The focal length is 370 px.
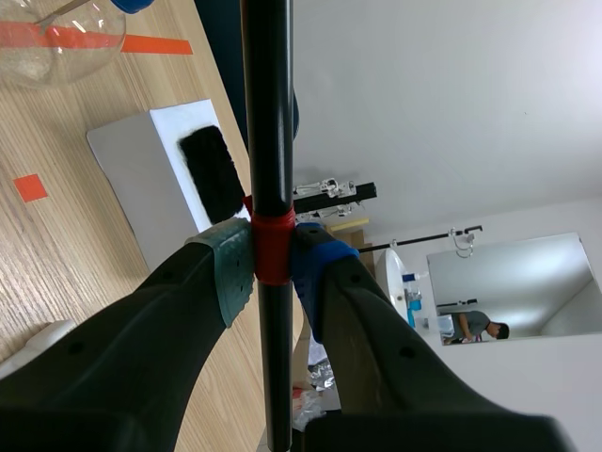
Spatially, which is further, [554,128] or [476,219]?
[476,219]

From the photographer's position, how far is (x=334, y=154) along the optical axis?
6.495 feet

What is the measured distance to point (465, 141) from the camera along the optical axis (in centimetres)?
189.6

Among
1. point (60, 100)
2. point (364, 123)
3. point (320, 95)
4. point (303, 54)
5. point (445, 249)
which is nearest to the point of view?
point (60, 100)

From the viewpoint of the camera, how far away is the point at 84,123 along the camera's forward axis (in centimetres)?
34.1

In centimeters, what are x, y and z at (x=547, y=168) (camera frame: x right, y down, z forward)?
(140.0, -32.5, 211.6)

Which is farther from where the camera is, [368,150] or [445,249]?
[445,249]

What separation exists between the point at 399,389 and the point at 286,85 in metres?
0.07

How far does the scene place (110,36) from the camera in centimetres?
38.8

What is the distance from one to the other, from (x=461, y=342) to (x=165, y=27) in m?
2.80

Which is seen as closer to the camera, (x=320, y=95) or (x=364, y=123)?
(x=320, y=95)

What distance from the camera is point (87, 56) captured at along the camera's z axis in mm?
355

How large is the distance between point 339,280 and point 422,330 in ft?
9.10

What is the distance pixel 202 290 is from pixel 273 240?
0.03 metres

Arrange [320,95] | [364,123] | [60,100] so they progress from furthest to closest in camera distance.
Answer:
1. [364,123]
2. [320,95]
3. [60,100]

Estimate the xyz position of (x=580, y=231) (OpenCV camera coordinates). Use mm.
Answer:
(1857, 49, 2464)

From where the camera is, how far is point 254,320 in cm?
57.3

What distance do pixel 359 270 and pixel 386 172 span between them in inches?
82.99

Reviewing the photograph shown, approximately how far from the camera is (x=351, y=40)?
1407 millimetres

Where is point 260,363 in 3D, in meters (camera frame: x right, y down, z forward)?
(-0.073, 0.214, 0.567)

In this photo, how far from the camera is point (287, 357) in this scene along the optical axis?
141mm

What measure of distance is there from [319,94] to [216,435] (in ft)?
4.76

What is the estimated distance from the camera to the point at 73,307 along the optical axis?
30.0 centimetres
